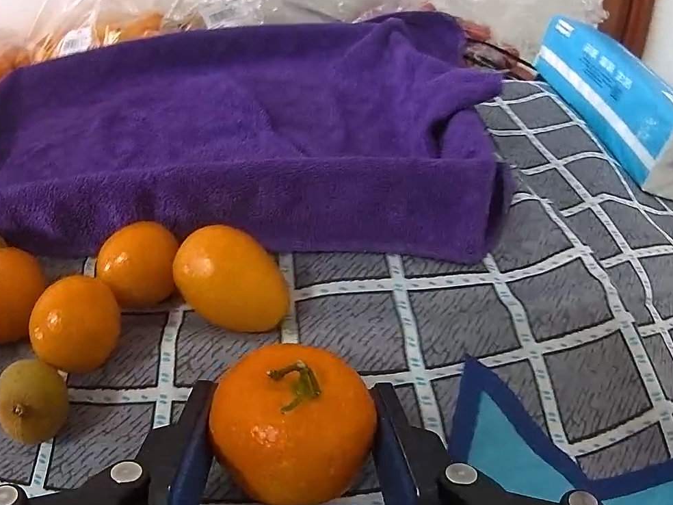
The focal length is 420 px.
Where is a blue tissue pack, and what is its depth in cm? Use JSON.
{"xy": [628, 108], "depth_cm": 18.4}
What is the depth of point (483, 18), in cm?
32.1
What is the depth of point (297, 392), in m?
0.093
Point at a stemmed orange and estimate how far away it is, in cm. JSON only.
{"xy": [293, 425], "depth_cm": 8.8}
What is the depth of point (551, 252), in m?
0.153
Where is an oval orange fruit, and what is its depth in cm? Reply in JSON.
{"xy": [232, 287], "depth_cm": 13.1}
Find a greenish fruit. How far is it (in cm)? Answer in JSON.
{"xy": [32, 401], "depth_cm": 10.5}
